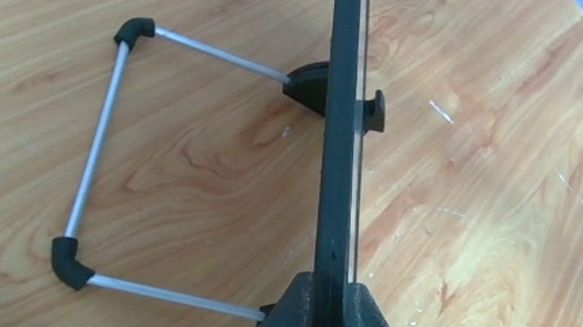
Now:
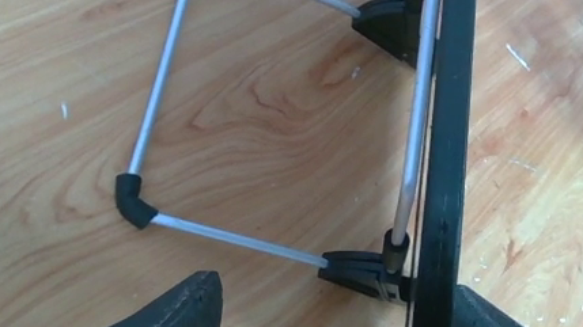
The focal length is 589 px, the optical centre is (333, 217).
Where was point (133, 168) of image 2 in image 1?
[70, 231]
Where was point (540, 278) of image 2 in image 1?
[474, 319]
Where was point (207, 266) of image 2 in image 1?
[144, 324]
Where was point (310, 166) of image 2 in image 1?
[244, 222]
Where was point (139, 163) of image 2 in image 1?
[75, 226]
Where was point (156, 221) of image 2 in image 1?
[93, 282]
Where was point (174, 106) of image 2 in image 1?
[107, 170]
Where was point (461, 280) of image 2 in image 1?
[397, 325]
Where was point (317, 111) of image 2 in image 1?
[249, 170]
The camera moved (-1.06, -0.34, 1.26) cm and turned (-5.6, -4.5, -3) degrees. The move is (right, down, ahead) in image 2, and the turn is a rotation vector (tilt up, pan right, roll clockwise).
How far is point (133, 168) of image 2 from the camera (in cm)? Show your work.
Match in image 1: (70, 231)
Lens distortion: small
With the camera's turn undone = (70, 231) rotated by (5.6, 4.5, 3) degrees = (124, 162)
Shift in x = 124 − 133 = -9 px, too small to triangulate
Depth by eye ≈ 25.9 cm
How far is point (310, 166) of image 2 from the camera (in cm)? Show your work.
Match in image 1: (244, 222)
Lens distortion: small
With the camera's turn undone = (244, 222) rotated by (5.6, 4.5, 3) degrees = (292, 161)
Shift in x = 292 − 310 = -18 px
Pixels from centre = 292 − 333 = -41 px
Depth = (focal length × move right − pixels from centre × move ahead) / shift = (589 × (-1.06) − (-41) × 1.26) / (-18) = (-624.34 − (-51.66)) / (-18) = -572.68 / (-18) = 31.8 cm
